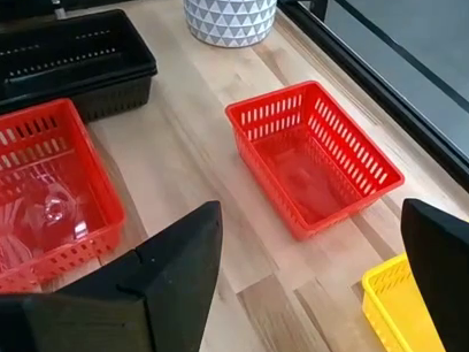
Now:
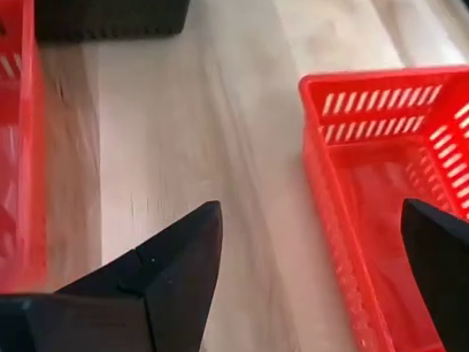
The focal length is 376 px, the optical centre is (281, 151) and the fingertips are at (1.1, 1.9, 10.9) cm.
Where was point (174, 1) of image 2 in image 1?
[142, 86]
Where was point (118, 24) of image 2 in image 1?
[111, 107]
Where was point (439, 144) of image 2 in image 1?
[313, 126]
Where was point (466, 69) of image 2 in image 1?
[311, 82]
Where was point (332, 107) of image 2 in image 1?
[246, 119]
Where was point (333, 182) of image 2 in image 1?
[260, 161]
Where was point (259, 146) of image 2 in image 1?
[212, 153]
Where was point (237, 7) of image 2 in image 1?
[177, 79]
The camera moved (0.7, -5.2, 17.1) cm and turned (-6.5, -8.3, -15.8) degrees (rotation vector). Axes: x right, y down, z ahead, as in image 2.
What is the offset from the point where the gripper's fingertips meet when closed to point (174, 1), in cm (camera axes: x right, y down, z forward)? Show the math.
Same point in image 1: (142, 86)
Lens distortion: small
Corrected for the turn = (142, 86) rotated by (6.5, 8.3, 15.8) degrees = (225, 17)
Shift in x = 225 - 174 = 51 px
Pixels from centre = 225 - 281 = -56 px
Depth = (focal length * move right - pixels from centre * move ahead) / shift = (376 * 0.7 - (-56) * 17.1) / 51 = (263.2 - (-957.6)) / 51 = 1220.8 / 51 = 23.9 cm
Right of the camera = (x - centre x) * depth / focal length = (174 - 281) * 23.9 / 376 = -6.8 cm
Down from the camera = (y - centre y) * depth / focal length = (1 - 151) * 23.9 / 376 = -9.5 cm
From the fingertips = (right, down, depth) - fingertips = (-6.8, -9.5, 23.9) - (1.1, 1.9, 10.9) = (-7.9, -11.4, 13.0) cm
If I closed now, would that point be between the fingertips? no
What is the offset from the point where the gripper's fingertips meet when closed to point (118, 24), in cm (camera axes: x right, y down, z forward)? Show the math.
Same point in image 1: (111, 107)
Lens distortion: small
Corrected for the turn = (111, 107) rotated by (6.5, 8.3, 15.8) degrees = (192, 30)
Shift in x = 192 - 118 = 74 px
Pixels from centre = 192 - 281 = -89 px
Depth = (focal length * move right - pixels from centre * move ahead) / shift = (376 * 0.7 - (-89) * 17.1) / 74 = (263.2 - (-1521.9)) / 74 = 1785.1 / 74 = 24.1 cm
Right of the camera = (x - centre x) * depth / focal length = (118 - 281) * 24.1 / 376 = -10.4 cm
Down from the camera = (y - centre y) * depth / focal length = (24 - 151) * 24.1 / 376 = -8.1 cm
From the fingertips = (right, down, depth) - fingertips = (-10.4, -8.1, 24.1) - (1.1, 1.9, 10.9) = (-11.5, -10.0, 13.2) cm
If I closed now, would that point be between the fingertips? no
